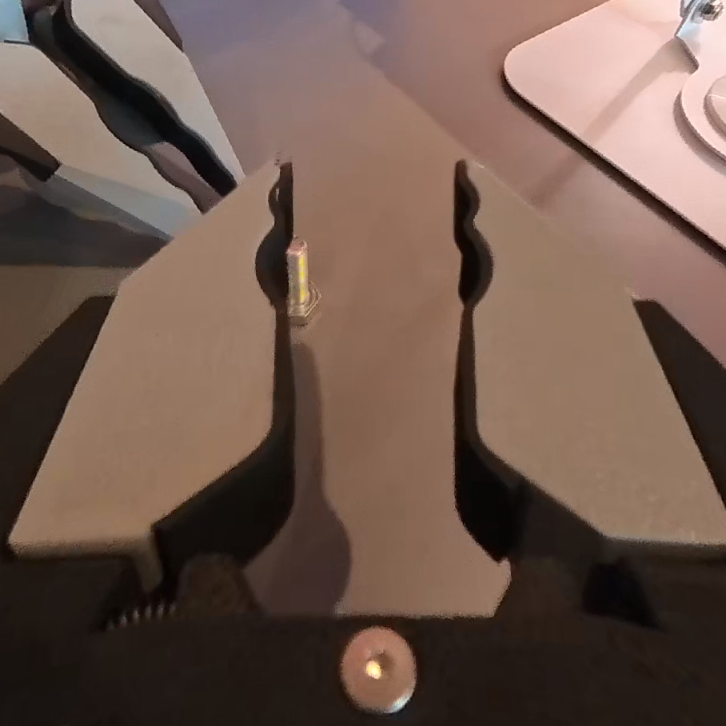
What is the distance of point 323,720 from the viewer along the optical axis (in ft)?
0.176

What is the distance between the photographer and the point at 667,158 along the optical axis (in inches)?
10.92

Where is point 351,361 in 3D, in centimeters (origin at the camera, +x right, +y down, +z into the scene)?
(-0.3, -0.3, 23.0)

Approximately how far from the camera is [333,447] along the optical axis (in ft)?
0.708

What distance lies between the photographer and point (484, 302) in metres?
0.094

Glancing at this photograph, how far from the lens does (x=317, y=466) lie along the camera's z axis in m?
0.213

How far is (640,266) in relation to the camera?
25.3 centimetres

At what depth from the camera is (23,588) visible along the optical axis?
6.5 cm

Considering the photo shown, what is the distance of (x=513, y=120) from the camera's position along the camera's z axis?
28.9 cm

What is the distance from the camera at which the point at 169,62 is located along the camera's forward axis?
21.5 centimetres
